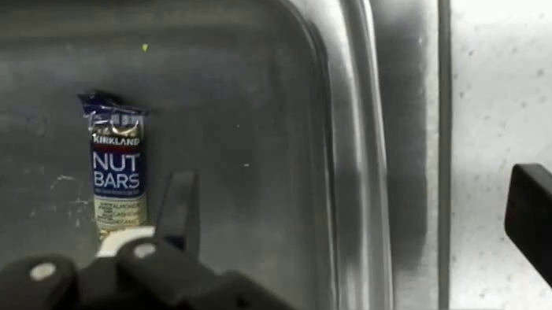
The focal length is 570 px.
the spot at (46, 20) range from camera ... 36.1 centimeters
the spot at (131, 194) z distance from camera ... 39.1 centimeters
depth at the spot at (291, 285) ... 42.9 centimeters
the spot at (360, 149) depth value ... 25.5 centimeters
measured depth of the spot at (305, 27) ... 24.3 centimeters
